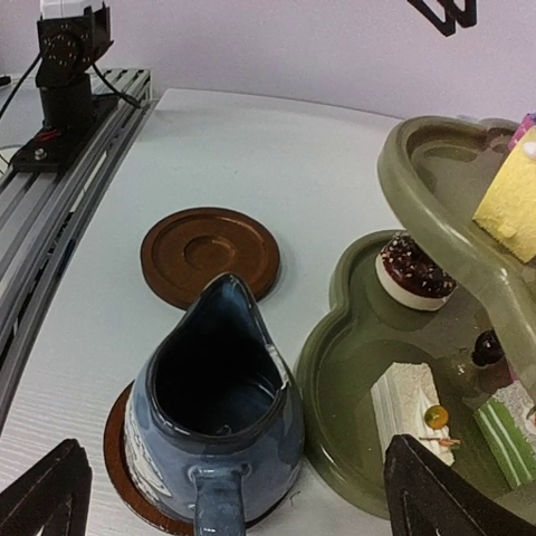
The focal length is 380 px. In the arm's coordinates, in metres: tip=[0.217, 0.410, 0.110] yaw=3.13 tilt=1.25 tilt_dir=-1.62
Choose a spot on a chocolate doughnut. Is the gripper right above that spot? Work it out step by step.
Chocolate doughnut: at (410, 273)
Going straight down, the gripper lands at: (228, 486)
Gap right in the picture ≈ 0.140 m
Gap up in the picture ≈ 0.159 m
Picture right, in the arm's axes = (cos(yaw), sin(yaw)) = (cos(3.13), sin(3.13)) = (-1.000, 0.012)
Picture up, in the arm's axes = (-sin(yaw), cos(yaw)) = (-0.012, -1.000)
Move = gap right * picture right + gap up * picture up = 0.140 * (-1.000, 0.012) + 0.159 * (-0.012, -1.000) = (-0.142, -0.157) m
Target = tip + move = (0.217, 0.410) + (-0.142, -0.157) = (0.075, 0.253) m
Distance to move = sqrt((-0.142)^2 + (-0.157)^2) = 0.212 m
Lined up (within 0.02 m)? 0.212 >= 0.02, so no
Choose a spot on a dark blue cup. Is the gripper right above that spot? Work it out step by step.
Dark blue cup: at (214, 413)
Going straight down, the gripper lands at: (228, 486)
Gap right in the picture ≈ -0.002 m
Gap up in the picture ≈ 0.058 m
Picture right, in the arm's axes = (cos(yaw), sin(yaw)) = (cos(3.13), sin(3.13)) = (-1.000, 0.012)
Picture up, in the arm's axes = (-sin(yaw), cos(yaw)) = (-0.012, -1.000)
Move = gap right * picture right + gap up * picture up = -0.002 * (-1.000, 0.012) + 0.058 * (-0.012, -1.000) = (0.001, -0.058) m
Target = tip + move = (0.217, 0.410) + (0.001, -0.058) = (0.218, 0.352) m
Distance to move = sqrt(0.001^2 + (-0.058)^2) = 0.058 m
Lined up (within 0.02 m)? 0.058 >= 0.02, so no
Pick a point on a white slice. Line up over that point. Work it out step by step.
White slice: at (410, 408)
Going straight down, the gripper lands at: (228, 486)
Gap right in the picture ≈ 0.104 m
Gap up in the picture ≈ 0.048 m
Picture right, in the arm's axes = (cos(yaw), sin(yaw)) = (cos(3.13), sin(3.13)) = (-1.000, 0.012)
Picture up, in the arm's axes = (-sin(yaw), cos(yaw)) = (-0.012, -1.000)
Move = gap right * picture right + gap up * picture up = 0.104 * (-1.000, 0.012) + 0.048 * (-0.012, -1.000) = (-0.105, -0.047) m
Target = tip + move = (0.217, 0.410) + (-0.105, -0.047) = (0.112, 0.363) m
Distance to move = sqrt((-0.105)^2 + (-0.047)^2) = 0.115 m
Lined up already (within 0.02 m)? 0.115 >= 0.02, so no
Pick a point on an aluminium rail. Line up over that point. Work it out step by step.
Aluminium rail: at (12, 257)
Going straight down, the gripper lands at: (228, 486)
Gap right in the picture ≈ -0.172 m
Gap up in the picture ≈ 0.177 m
Picture right, in the arm's axes = (cos(yaw), sin(yaw)) = (cos(3.13), sin(3.13)) = (-1.000, 0.012)
Picture up, in the arm's axes = (-sin(yaw), cos(yaw)) = (-0.012, -1.000)
Move = gap right * picture right + gap up * picture up = -0.172 * (-1.000, 0.012) + 0.177 * (-0.012, -1.000) = (0.170, -0.179) m
Target = tip + move = (0.217, 0.410) + (0.170, -0.179) = (0.387, 0.231) m
Distance to move = sqrt(0.170^2 + (-0.179)^2) = 0.247 m
Lined up already (within 0.02 m)? 0.247 >= 0.02, so no
